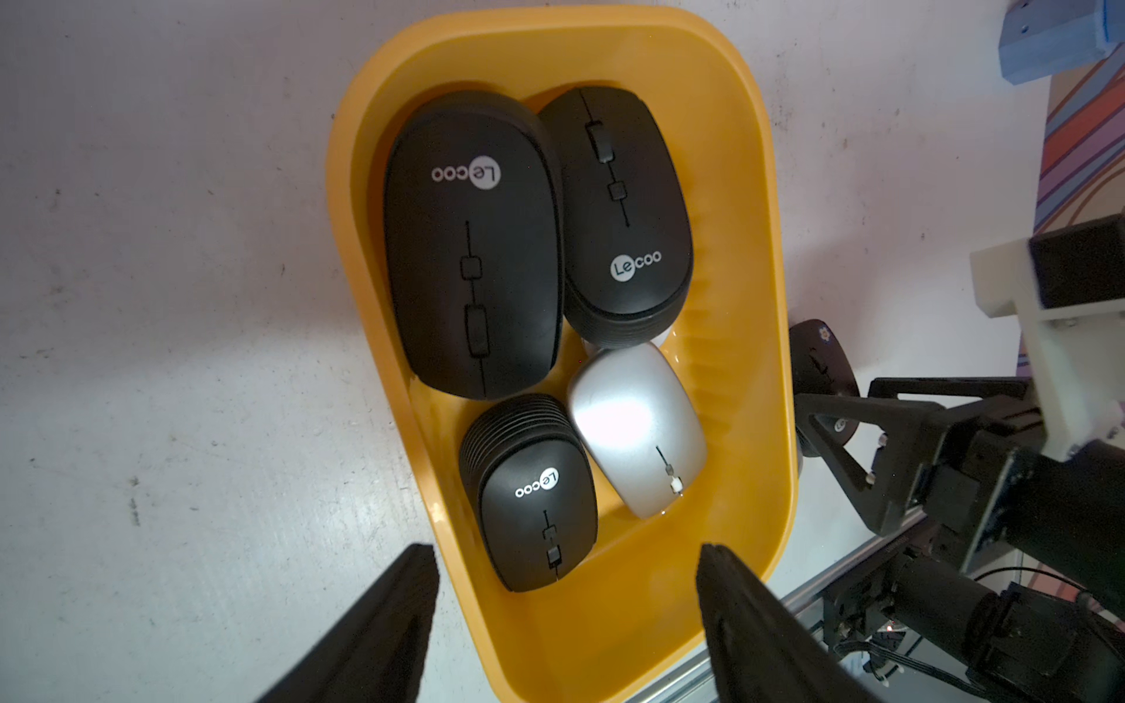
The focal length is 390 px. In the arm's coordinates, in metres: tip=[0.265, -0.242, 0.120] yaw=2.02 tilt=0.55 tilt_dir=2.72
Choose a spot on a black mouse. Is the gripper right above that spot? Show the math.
Black mouse: pixel (627, 228)
Spot straight below the gripper: (480, 445)
Offset right in the picture ≈ 0.047 m
Offset up in the picture ≈ 0.084 m
Picture right, in the arm's axes = (cos(yaw), sin(yaw)) = (cos(2.02), sin(2.02)) = (-0.434, 0.901)
Picture up, in the arm's axes = (-sin(yaw), cos(yaw)) = (-0.901, -0.434)
Move = offset right * picture right + offset up * picture up = 0.047 * (-0.434, 0.901) + 0.084 * (-0.901, -0.434) = (-0.096, 0.006) m
Goal = tip + move = (0.265, -0.242) + (-0.096, 0.006) = (0.169, -0.236) m
Length of the move = sqrt((-0.096)^2 + 0.006^2) = 0.096 m
Lined up (within 0.02 m)? 0.096 >= 0.02, so no
